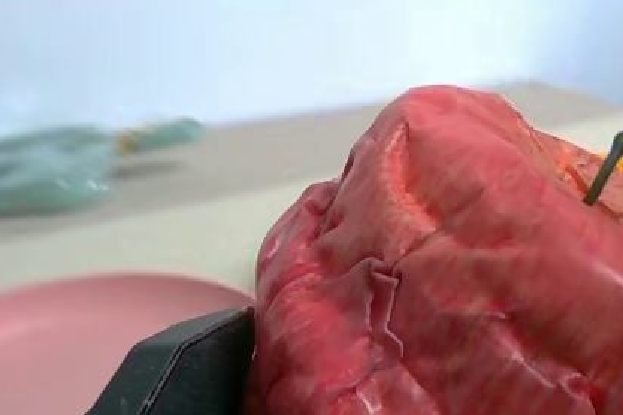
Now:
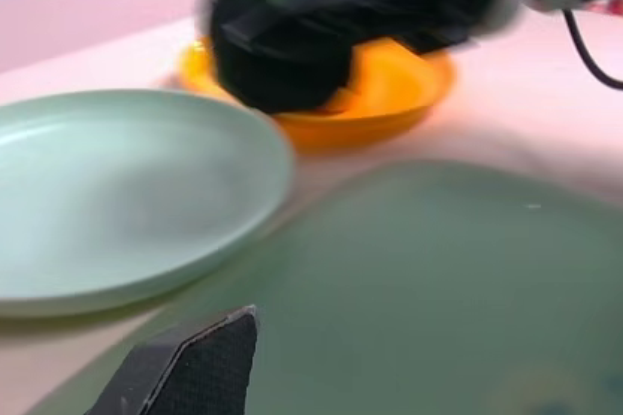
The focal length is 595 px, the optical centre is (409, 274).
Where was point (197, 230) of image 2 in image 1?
hidden
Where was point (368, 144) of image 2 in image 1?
out of view
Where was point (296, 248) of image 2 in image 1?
hidden
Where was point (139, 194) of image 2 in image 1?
hidden
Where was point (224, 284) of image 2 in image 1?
hidden
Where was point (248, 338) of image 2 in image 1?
on the gripper
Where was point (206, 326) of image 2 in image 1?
on the gripper
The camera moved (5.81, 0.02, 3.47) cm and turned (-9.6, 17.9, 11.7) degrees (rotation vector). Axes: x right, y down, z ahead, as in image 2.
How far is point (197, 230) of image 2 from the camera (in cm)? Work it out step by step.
Match in image 1: hidden, so can't triangulate
Depth ≈ 27.9 cm
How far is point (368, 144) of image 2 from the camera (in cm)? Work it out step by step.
Match in image 1: out of view, so can't triangulate
Depth ≈ 37.4 cm
